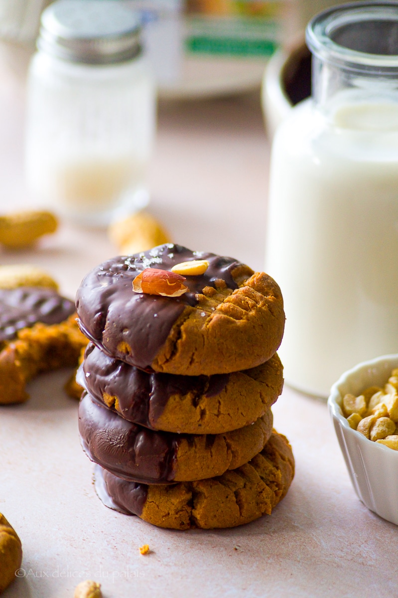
[request] Please verify whether the lens is less than 40 in from pixel (244, 44). Write 1 for yes and 0 for no.
[reply] 1
[request] Is the chocolate-dipped cookie at (187, 319) in excess of 5 in from the lens? Write 1 for yes and 0 for no.
[reply] 1
[request] Depth check: is pixel (333, 480) in front of pixel (64, 227) from the camera's point of view? Write 1 for yes and 0 for no.
[reply] 1
